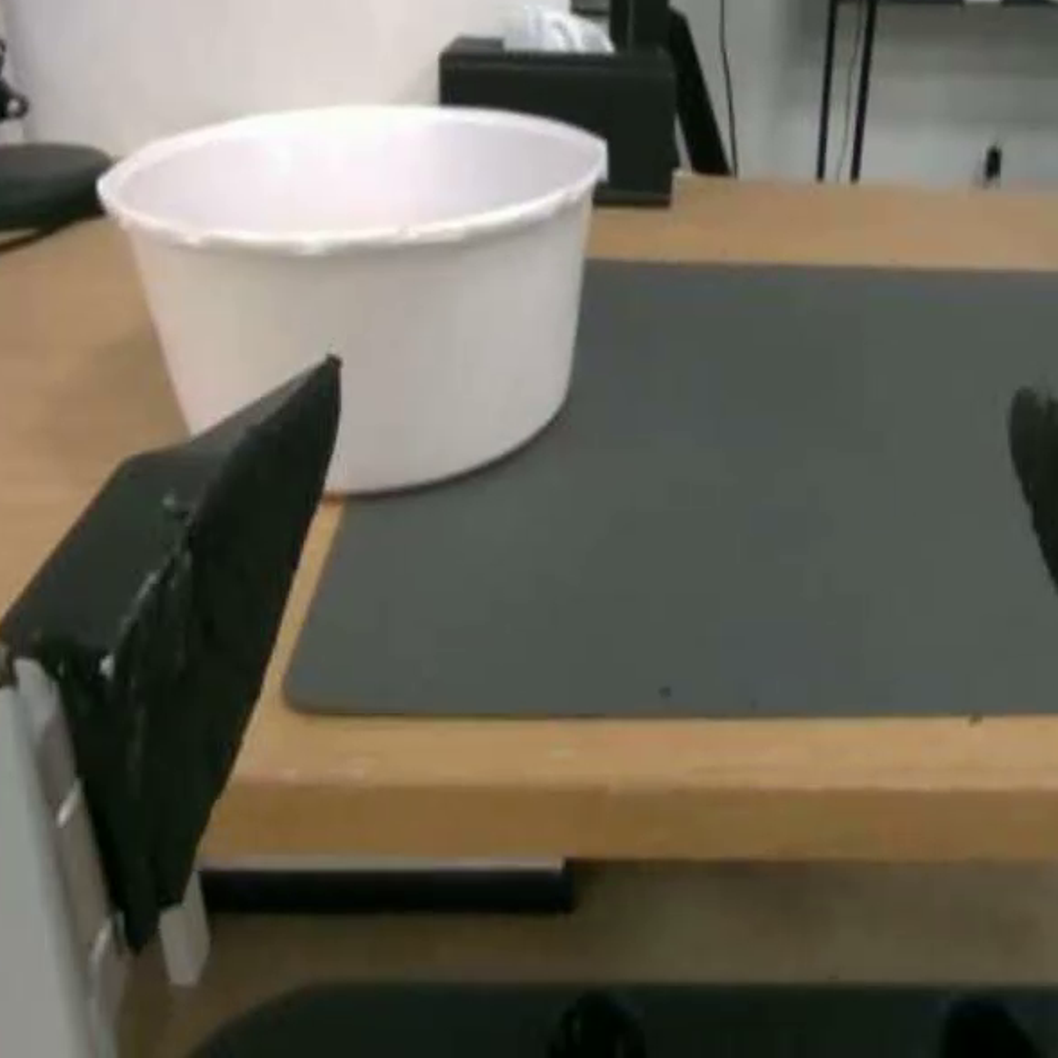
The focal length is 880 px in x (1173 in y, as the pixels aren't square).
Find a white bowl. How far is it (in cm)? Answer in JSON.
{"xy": [405, 243], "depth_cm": 31.6}
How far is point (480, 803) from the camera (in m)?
0.254
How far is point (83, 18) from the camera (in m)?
0.828
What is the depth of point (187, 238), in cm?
31.7
